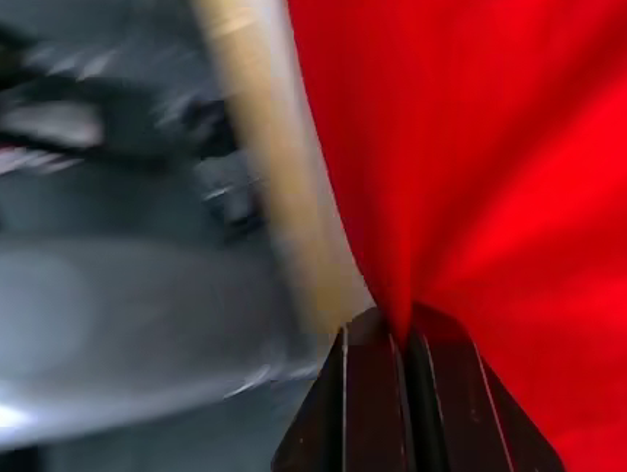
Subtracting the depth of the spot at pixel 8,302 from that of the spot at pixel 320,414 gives -19.6 centimeters.
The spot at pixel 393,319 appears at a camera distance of 8.3 centimeters.
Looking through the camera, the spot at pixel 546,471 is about 6.0 centimeters away.
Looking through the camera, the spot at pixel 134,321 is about 30.0 centimeters away.
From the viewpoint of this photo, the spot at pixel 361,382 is 7.0 centimeters away.
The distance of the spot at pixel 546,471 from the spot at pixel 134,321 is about 26.8 centimeters.
